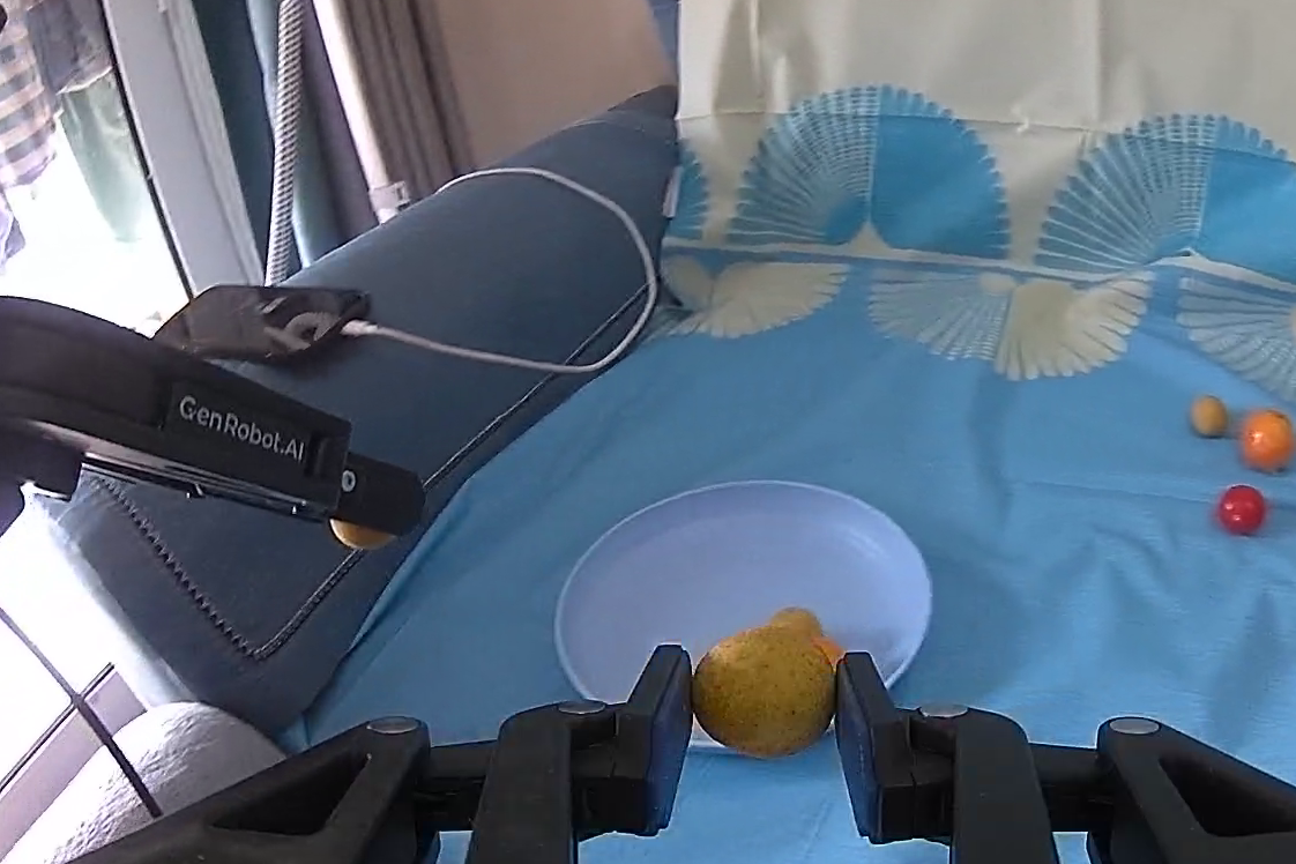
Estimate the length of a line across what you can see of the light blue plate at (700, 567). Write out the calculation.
Real size ≈ 19.7 cm
Edges: (559, 600), (927, 574)
Size in the image = √((927 − 559)² + (600 − 574)²) = 369 px
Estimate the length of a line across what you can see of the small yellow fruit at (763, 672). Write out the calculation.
Real size ≈ 2.0 cm
Edges: (763, 625), (763, 756)
Size in the image = 756 − 625 = 131 px
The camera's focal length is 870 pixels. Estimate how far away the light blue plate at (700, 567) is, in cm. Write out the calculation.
Distance = focal length × real size / size in the image = 870 × 19.7 / 369 = 46.4 cm
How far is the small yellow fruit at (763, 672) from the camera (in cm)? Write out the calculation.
Distance = focal length × real size / size in the image = 870 × 2.0 / 131 = 13.3 cm
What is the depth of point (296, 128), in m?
0.786
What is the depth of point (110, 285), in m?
1.830
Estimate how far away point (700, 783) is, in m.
0.377
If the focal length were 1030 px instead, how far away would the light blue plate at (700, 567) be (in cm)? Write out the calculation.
Distance = focal length × real size / size in the image = 1030 × 19.7 / 369 = 55.0 cm
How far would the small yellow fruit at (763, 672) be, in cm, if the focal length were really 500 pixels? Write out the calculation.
Distance = focal length × real size / size in the image = 500 × 2.0 / 131 = 7.6 cm
